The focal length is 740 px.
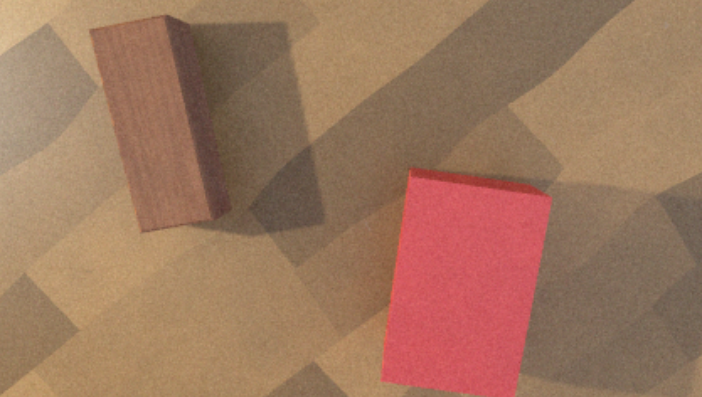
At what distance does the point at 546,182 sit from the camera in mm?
356

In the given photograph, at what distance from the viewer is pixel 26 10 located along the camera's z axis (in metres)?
0.36

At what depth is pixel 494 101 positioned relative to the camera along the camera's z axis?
353 mm

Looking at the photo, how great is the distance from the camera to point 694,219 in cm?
35.2

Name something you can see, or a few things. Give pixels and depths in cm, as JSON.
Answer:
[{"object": "block", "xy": [463, 283], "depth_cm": 30.7}]

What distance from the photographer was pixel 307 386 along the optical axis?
376 millimetres

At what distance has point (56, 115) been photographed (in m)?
0.37
